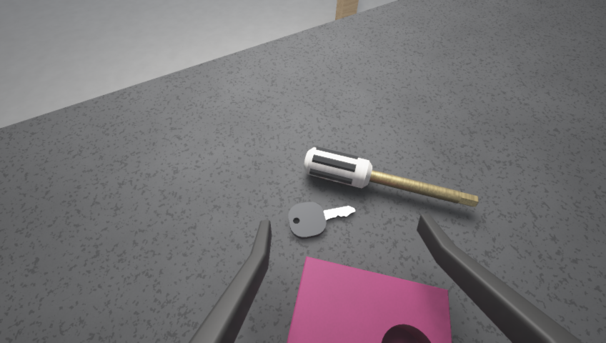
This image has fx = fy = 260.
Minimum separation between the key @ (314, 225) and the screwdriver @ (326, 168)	13 mm
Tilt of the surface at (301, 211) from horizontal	0°
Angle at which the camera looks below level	56°
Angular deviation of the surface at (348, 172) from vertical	36°
